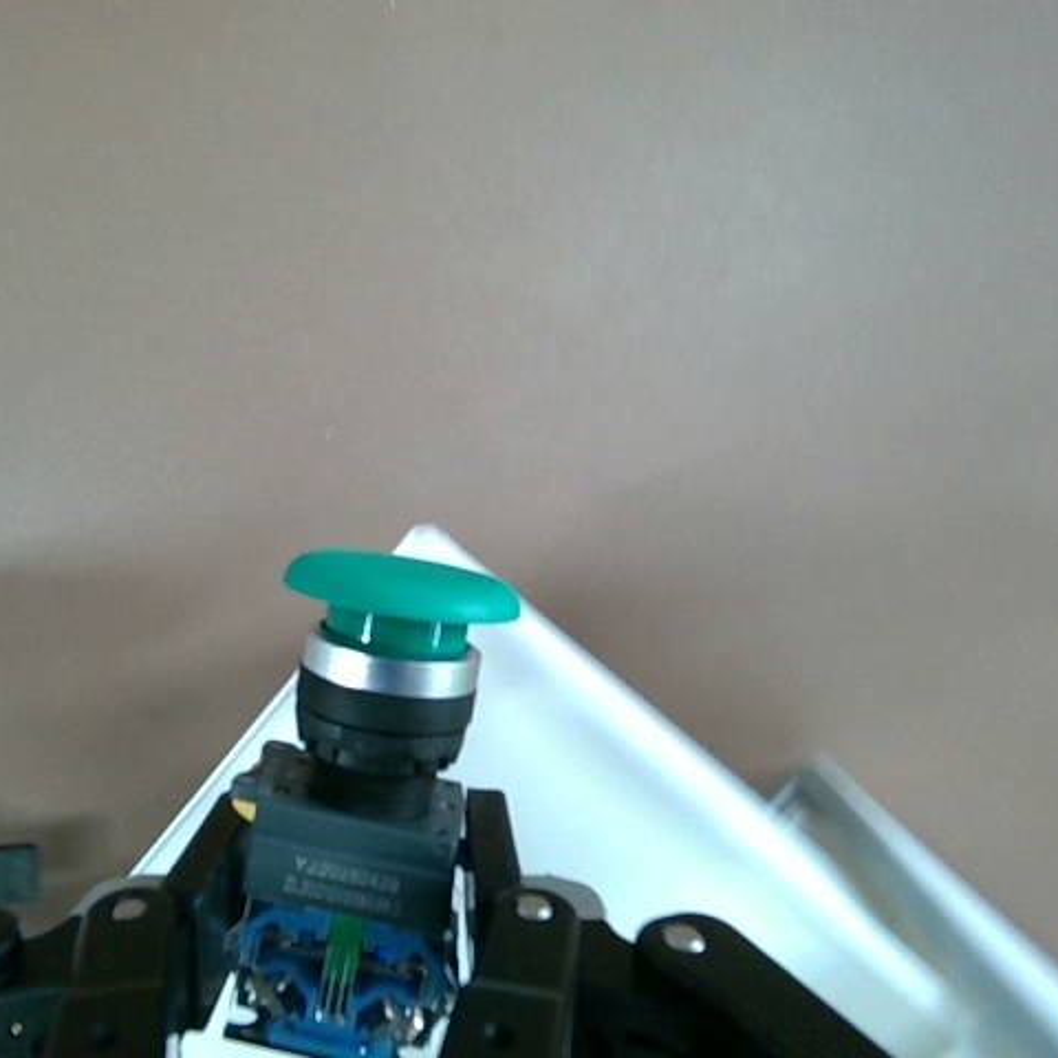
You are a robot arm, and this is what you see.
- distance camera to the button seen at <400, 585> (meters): 0.134
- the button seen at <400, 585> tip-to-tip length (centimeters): 3.4
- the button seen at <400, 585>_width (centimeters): 1.6
